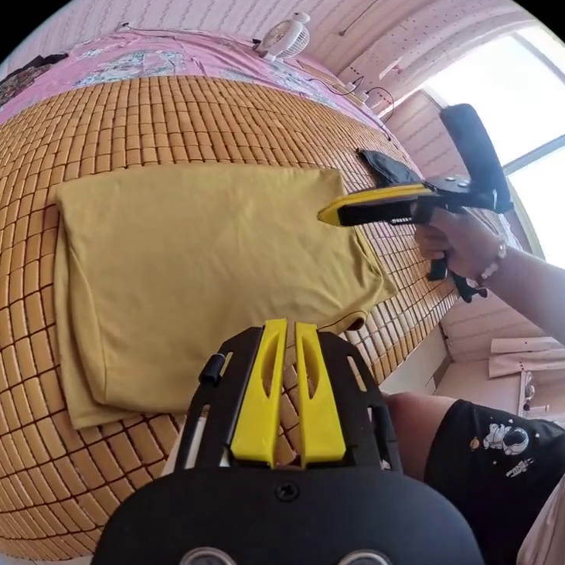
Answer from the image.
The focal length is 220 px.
Measured from the camera, the spot at pixel [108, 250] is 20.1 cm away.
Looking through the camera, the spot at pixel [234, 377] is about 8.0 cm away.
The spot at pixel [204, 311] is at a depth of 22.5 cm.
Comparing the spot at pixel [403, 377] and the spot at pixel [291, 419], the more distant object is the spot at pixel [403, 377].
As far as I can tell, the spot at pixel [428, 386] is 119.4 cm from the camera.
The distance between the lens and the spot at pixel [103, 367] is 15.7 cm.
